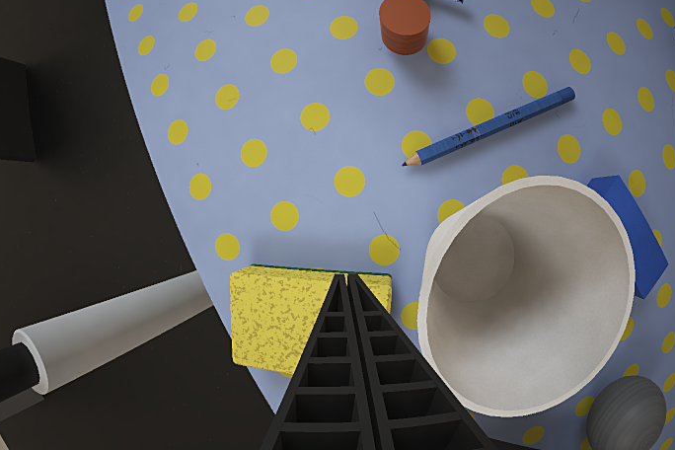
how far to strafe and how far to raise or lower to aim at the cup
Answer in centimetres. 10.8cm to the right; 3.6cm down
How far in front of the tool tip does pixel column 402, row 162 sit along the gripper's axis, ignoring sideways offset in centimetres? 11.0cm
How far ahead of the fingertips is the sponge located at column 283, row 311, measured along the gripper's pointing direction in centimetres? 6.6cm
Which side would I find the pencil on relative to my fingers, left or right? right
